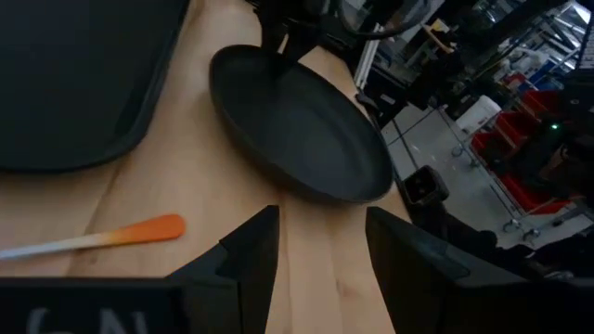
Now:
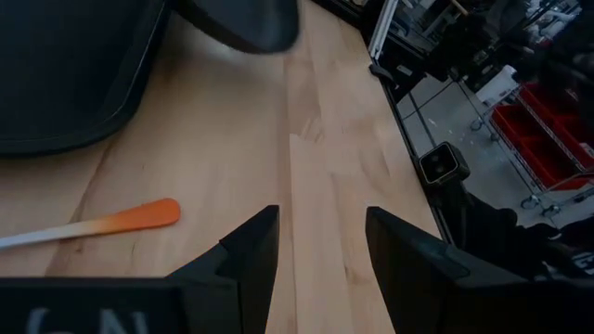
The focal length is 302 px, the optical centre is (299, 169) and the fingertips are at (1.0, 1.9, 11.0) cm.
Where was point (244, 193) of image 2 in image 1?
[242, 209]
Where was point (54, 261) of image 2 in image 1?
[69, 271]
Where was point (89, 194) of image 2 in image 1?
[101, 209]
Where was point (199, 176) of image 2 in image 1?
[200, 194]
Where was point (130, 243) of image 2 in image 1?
[139, 255]
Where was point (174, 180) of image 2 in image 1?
[177, 197]
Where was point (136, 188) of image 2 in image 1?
[144, 204]
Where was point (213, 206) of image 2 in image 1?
[214, 221]
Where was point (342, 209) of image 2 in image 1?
[332, 226]
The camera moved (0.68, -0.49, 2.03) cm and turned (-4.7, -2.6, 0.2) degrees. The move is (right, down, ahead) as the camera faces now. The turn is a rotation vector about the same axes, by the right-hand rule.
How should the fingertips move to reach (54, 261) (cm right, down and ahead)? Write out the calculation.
Match in image 1: (69, 271)
Lens distortion: small
Corrected for the turn = (69, 271) rotated by (4.7, 2.6, -0.2) degrees = (95, 242)
Disparity in x = 95 - 54 = 41 px
Pixels from centre = 95 - 299 = -204 px
Depth = (focal length * move right - pixels from centre * move ahead) / disparity = (302 * 0.68 - (-204) * 2.03) / 41 = (205.36 - (-414.12)) / 41 = 619.48 / 41 = 15.1 cm
Right of the camera: about -12.4 cm
Down from the camera: about 4.7 cm
Offset = (right, down, depth) - fingertips = (-12.4, 4.7, 15.1) - (1.0, 1.9, 11.0) = (-13.4, 2.8, 4.1) cm
Between the fingers? no
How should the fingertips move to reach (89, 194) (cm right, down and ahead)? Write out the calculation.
Match in image 1: (101, 209)
Lens distortion: small
Corrected for the turn = (101, 209) rotated by (4.7, 2.6, -0.2) degrees = (121, 184)
Disparity in x = 121 - 89 = 32 px
Pixels from centre = 121 - 299 = -178 px
Depth = (focal length * move right - pixels from centre * move ahead) / disparity = (302 * 0.68 - (-178) * 2.03) / 32 = (205.36 - (-361.34)) / 32 = 566.7 / 32 = 17.7 cm
Right of the camera: about -12.5 cm
Down from the camera: about 1.5 cm
Offset = (right, down, depth) - fingertips = (-12.5, 1.5, 17.7) - (1.0, 1.9, 11.0) = (-13.5, -0.4, 6.7) cm
Between the fingers? no
